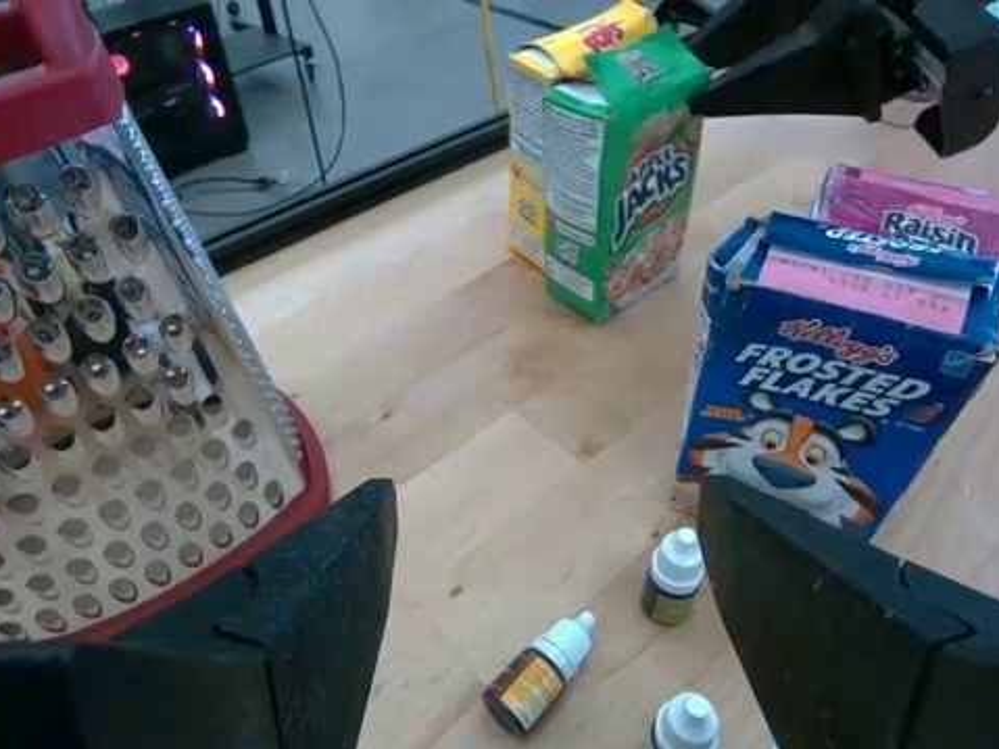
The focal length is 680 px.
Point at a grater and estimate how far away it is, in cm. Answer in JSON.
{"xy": [65, 445], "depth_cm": 20.8}
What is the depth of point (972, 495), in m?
0.28
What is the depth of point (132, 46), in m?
2.21
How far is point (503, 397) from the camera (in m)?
0.34
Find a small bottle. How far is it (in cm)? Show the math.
Position in the image: (543, 668)
Edge pixels: (524, 649), (564, 685)
Size in the image = √((564 − 524)² + (685 − 649)²) = 54 px
Physical size ≈ 1.7 cm
Depth = focal length × physical size / size in the image = 680 × 1.7 / 54 = 21.4 cm
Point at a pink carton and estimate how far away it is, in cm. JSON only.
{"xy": [964, 220], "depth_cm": 21.5}
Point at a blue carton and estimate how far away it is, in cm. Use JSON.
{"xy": [847, 316], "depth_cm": 18.9}
